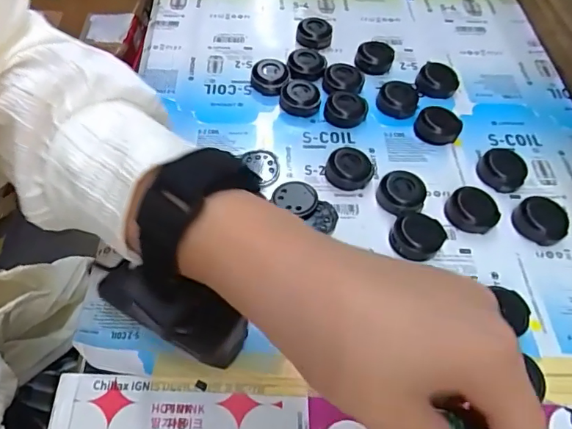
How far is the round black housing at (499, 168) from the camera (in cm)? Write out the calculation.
Edge pixels: (476, 170), (528, 170)
True span: about 3.5 cm
Apparent span = 528 - 476 = 52 px
Focal length: about 480 px
Depth = focal length * true span / apparent span = 480 * 3.5 / 52 = 32.3 cm
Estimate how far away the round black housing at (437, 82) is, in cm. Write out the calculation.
Edge pixels: (414, 81), (459, 81)
True span: about 3.5 cm
Apparent span = 459 - 414 = 45 px
Depth = focal length * true span / apparent span = 480 * 3.5 / 45 = 37.3 cm
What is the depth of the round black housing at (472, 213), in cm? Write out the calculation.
Edge pixels: (444, 213), (500, 213)
True span: about 3.5 cm
Apparent span = 500 - 444 = 56 px
Depth = focal length * true span / apparent span = 480 * 3.5 / 56 = 30.0 cm
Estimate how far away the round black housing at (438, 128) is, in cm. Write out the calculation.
Edge pixels: (413, 125), (462, 125)
True span: about 3.6 cm
Apparent span = 462 - 413 = 49 px
Depth = focal length * true span / apparent span = 480 * 3.6 / 49 = 35.3 cm
